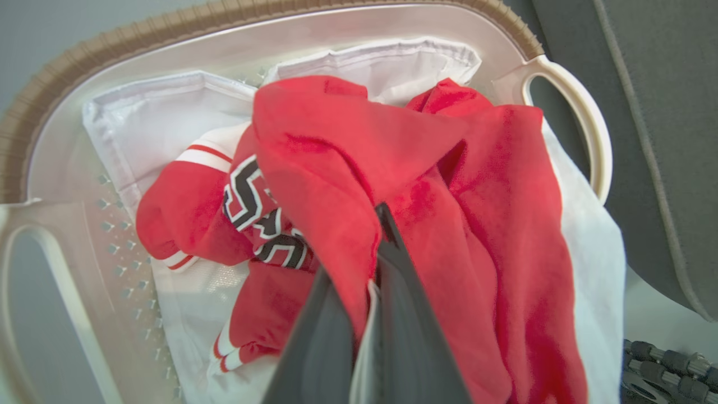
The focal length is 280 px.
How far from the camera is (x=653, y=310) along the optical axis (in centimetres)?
41.6

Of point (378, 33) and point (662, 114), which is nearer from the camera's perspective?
point (378, 33)

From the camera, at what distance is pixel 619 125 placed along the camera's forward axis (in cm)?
27.8

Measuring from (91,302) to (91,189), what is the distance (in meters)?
0.06

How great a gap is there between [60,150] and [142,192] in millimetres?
53

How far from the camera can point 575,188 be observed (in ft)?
0.48

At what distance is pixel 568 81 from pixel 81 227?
0.28 metres

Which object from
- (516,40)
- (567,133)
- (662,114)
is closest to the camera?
(516,40)

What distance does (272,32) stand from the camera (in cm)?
15.0

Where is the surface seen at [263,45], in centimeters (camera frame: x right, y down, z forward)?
(-5.5, -8.5, 15.5)

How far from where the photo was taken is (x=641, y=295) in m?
0.41

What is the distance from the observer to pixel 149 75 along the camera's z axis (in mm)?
132

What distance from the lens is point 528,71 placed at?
18.3 cm

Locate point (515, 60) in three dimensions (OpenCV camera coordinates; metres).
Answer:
(0.108, -0.092, 0.186)

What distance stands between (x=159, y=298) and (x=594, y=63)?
17.38 inches

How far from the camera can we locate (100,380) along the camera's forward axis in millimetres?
111

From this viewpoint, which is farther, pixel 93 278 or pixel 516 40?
pixel 516 40

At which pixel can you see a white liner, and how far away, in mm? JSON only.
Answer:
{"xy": [169, 123], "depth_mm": 153}
